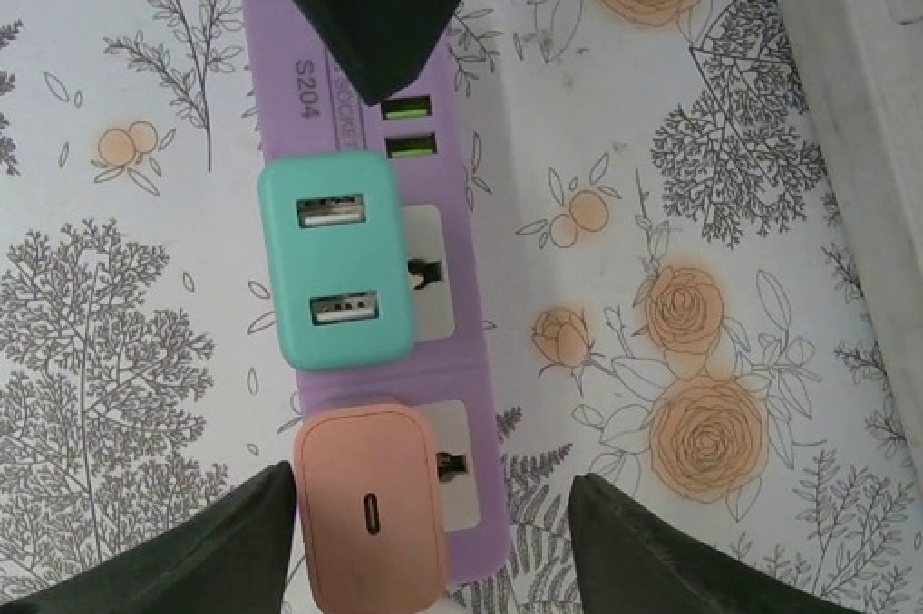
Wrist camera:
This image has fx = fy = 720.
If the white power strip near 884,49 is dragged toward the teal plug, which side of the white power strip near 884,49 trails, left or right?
right
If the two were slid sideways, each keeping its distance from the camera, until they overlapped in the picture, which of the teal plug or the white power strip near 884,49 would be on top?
the teal plug
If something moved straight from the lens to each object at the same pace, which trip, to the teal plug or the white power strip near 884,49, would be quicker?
the teal plug
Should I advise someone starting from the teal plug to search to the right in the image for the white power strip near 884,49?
yes
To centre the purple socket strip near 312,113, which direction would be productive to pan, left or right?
left
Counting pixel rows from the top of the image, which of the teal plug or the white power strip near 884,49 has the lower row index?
the white power strip
